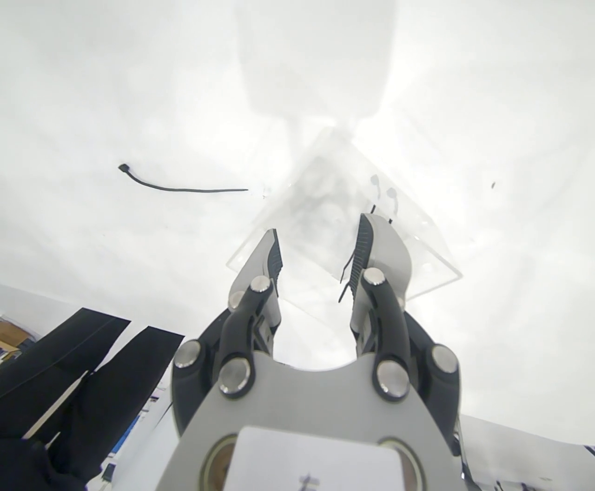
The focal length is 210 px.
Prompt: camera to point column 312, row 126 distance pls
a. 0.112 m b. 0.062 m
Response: a. 0.112 m

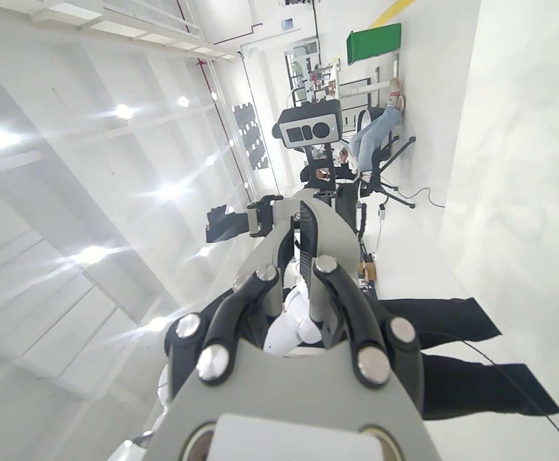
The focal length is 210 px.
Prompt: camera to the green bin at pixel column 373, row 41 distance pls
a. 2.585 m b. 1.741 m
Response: b. 1.741 m

